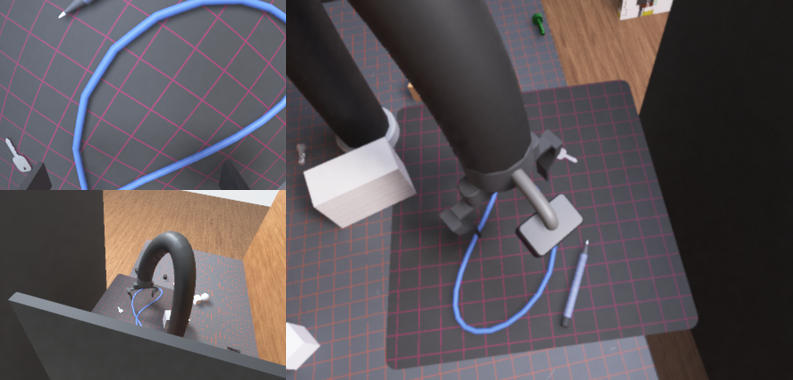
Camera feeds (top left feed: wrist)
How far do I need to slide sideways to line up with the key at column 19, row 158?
Close to 4.4 inches left.
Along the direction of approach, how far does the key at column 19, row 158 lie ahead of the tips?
About 1.7 inches, forward only.
